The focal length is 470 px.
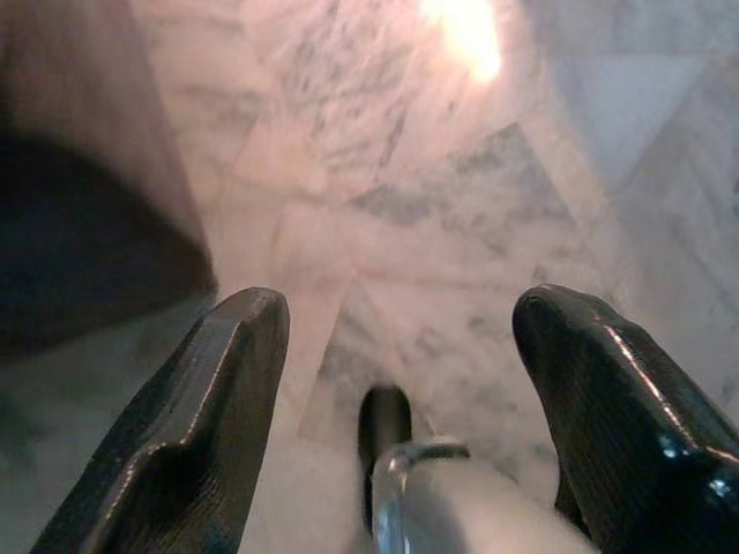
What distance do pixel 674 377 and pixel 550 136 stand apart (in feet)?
2.267

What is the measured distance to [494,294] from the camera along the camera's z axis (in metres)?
0.650

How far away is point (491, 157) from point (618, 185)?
18.8 centimetres

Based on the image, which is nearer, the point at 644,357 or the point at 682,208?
the point at 644,357

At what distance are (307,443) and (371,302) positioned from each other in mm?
204

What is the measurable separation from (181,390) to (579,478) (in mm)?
64

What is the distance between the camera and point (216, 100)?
0.690m

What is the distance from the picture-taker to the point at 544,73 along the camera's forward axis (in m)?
0.700

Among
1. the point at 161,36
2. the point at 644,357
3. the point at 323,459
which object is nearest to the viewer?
the point at 644,357

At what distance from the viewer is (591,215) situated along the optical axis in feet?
2.189

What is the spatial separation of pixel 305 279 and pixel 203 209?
6.95 inches

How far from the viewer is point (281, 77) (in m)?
0.693

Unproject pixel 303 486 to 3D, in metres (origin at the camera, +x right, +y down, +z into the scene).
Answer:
(-0.091, 0.274, 0.611)

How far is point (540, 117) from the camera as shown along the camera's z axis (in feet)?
2.255

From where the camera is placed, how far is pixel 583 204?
2.195 feet

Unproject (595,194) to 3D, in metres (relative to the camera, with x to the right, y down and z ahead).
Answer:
(0.319, -0.118, 0.671)

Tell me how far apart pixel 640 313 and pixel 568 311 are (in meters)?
0.662

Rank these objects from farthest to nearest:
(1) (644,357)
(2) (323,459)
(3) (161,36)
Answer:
(3) (161,36) → (2) (323,459) → (1) (644,357)

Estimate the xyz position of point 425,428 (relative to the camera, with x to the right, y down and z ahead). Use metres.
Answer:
(0.070, 0.202, 0.626)

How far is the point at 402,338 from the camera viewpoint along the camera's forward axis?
64.0cm

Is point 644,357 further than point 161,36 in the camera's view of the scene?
No

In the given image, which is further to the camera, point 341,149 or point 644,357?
point 341,149

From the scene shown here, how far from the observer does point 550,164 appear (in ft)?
2.220
